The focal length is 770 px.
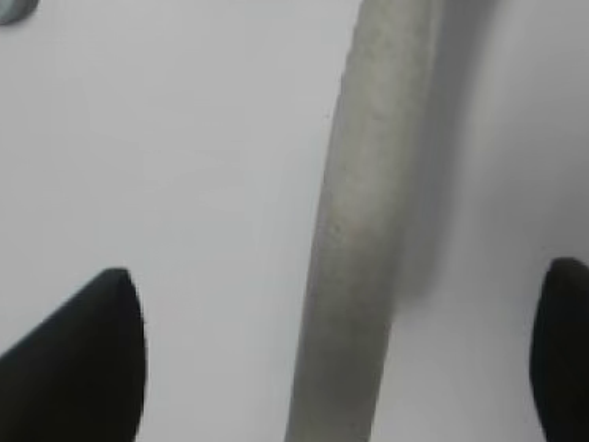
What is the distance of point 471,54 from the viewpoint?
0.244 metres

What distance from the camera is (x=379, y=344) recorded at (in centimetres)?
14.4

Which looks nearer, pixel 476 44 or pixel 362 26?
pixel 362 26

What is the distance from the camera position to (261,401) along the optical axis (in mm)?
289

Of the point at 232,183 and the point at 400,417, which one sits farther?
the point at 400,417

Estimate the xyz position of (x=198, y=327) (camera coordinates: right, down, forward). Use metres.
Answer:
(-0.034, 0.037, 0.280)

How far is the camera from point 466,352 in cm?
28.0

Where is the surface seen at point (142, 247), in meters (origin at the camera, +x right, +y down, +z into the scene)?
(-0.051, 0.009, 0.270)

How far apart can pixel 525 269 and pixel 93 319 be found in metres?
0.197

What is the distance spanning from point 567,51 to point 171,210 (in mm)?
141

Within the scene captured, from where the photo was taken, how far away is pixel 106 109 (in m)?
0.255

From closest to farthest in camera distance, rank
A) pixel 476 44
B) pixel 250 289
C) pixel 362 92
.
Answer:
pixel 362 92, pixel 476 44, pixel 250 289

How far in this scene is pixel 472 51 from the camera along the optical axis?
0.799 ft

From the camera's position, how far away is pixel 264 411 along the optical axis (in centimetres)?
29.0

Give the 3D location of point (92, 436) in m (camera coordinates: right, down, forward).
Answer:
(-0.026, 0.027, 0.104)

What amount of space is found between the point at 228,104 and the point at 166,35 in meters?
0.029

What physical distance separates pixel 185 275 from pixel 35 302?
0.053 metres

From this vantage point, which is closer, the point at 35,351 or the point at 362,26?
the point at 35,351

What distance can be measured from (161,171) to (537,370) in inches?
6.61

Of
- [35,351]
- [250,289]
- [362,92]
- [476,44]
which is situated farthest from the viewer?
[250,289]

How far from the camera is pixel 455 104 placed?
24.9 cm

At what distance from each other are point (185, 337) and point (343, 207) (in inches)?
6.34

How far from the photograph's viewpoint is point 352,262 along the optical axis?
13.5 cm
